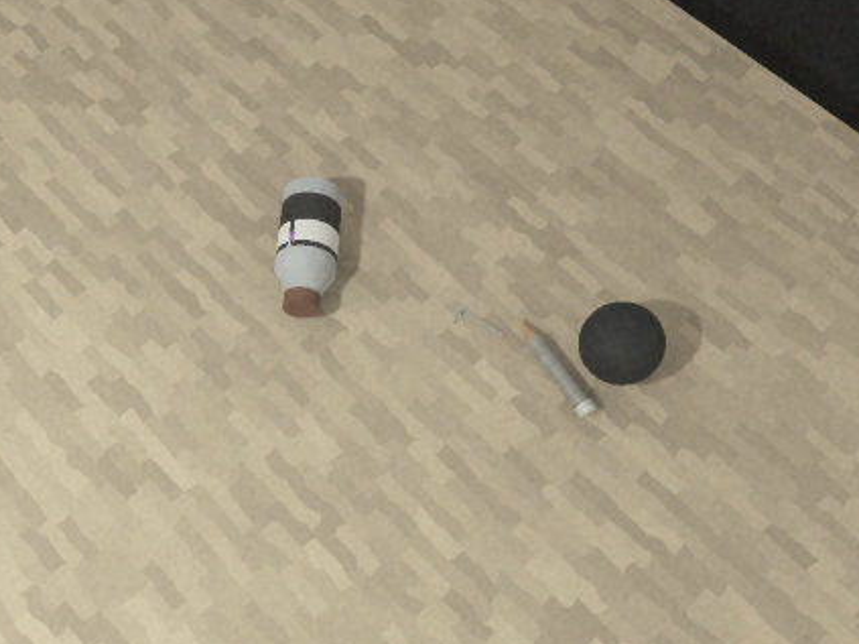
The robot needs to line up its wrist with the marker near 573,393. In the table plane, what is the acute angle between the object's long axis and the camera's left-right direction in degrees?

57°.

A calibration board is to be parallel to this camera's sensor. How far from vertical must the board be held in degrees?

62°.

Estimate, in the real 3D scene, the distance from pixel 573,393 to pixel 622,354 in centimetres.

5 centimeters.

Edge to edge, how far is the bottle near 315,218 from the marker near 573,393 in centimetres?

16 centimeters.

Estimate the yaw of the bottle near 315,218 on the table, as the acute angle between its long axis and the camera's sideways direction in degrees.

88°.

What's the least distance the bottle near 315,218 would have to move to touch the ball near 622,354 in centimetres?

20 centimeters.

